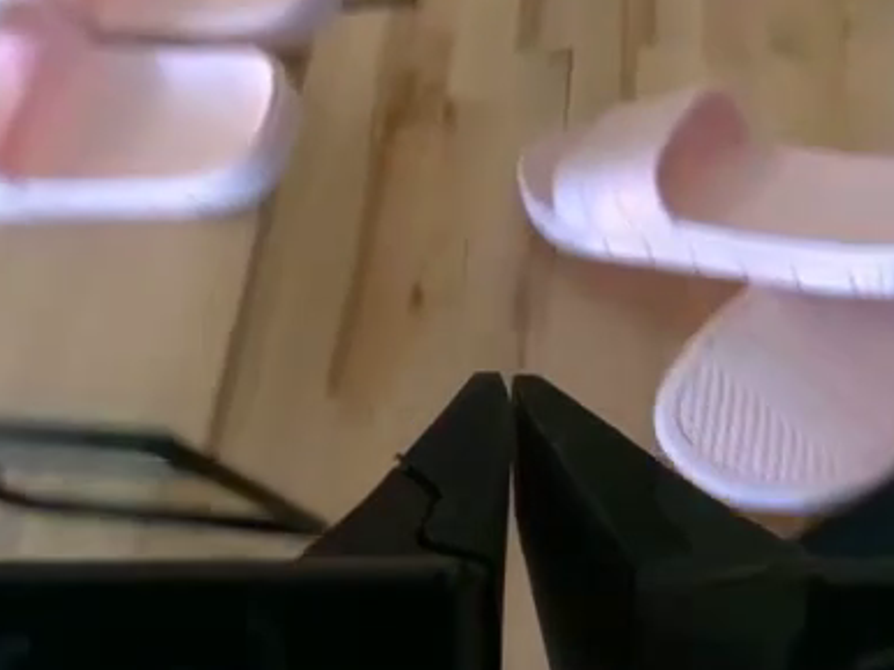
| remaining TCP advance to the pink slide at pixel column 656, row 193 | 25.6cm. |
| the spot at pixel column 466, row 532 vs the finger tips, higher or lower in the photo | Lower. |
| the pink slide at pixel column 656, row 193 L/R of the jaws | Right. |
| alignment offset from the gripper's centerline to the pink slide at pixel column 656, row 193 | Right by 9.3cm, then down by 3.0cm. |
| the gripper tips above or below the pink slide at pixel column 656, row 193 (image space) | Below. |
